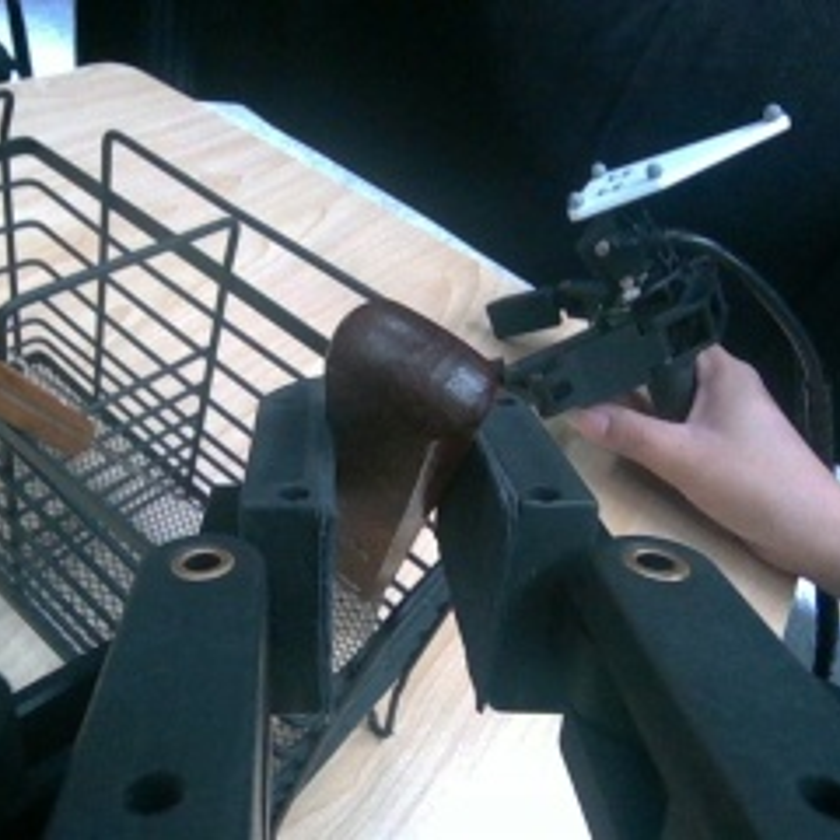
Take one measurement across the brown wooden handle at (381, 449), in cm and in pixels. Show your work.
Real size ~ 1.7 cm
Edge pixels: (326, 418), (444, 486)
Size in the image = sqrt((444 - 326)**2 + (486 - 418)**2) = 136 px
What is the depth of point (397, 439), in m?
0.090
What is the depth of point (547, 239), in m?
1.283
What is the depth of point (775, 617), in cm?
34.8
